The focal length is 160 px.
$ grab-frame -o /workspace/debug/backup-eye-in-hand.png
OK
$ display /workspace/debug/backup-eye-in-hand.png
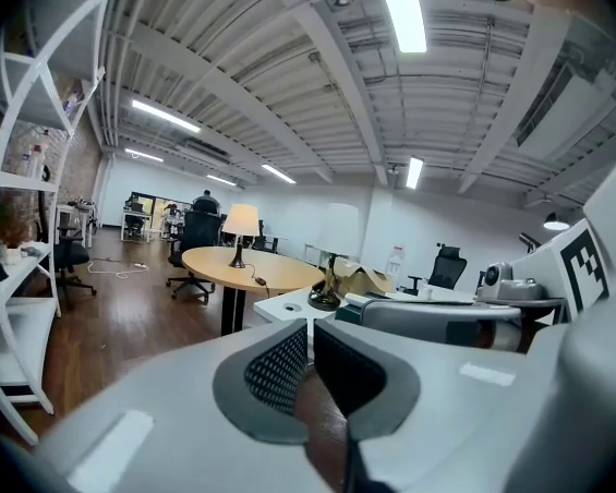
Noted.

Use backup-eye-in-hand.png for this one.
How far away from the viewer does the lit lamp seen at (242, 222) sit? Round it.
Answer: 0.8 m from the camera.
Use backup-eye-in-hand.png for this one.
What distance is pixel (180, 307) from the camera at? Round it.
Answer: Roughly 1.5 m from the viewpoint.
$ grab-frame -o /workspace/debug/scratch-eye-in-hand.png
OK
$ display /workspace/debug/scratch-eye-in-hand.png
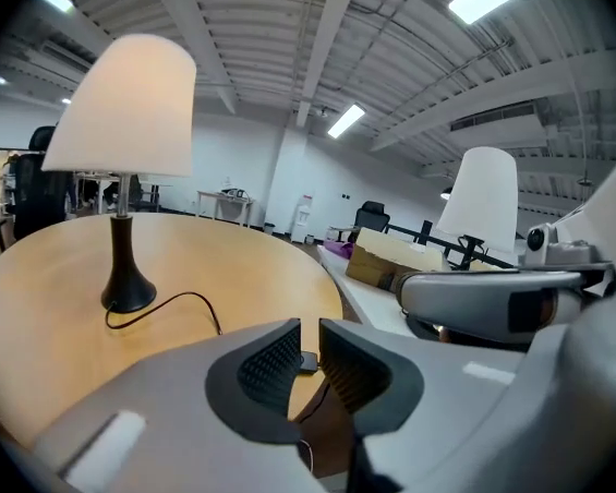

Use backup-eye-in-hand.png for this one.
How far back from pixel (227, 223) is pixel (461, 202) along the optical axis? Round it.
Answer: It's 2.2 m deeper.
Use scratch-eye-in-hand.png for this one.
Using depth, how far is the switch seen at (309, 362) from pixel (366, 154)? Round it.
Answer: About 4.6 m apart.
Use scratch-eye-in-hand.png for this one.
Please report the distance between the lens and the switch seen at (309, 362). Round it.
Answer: It's 0.2 m away.
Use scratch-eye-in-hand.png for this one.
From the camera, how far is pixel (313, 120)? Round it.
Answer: 3.3 m from the camera.
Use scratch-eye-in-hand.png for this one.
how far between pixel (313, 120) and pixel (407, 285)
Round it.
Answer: About 4.4 m.
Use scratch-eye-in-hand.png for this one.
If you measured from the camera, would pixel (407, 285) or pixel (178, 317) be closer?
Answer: The nearer one is pixel (407, 285).
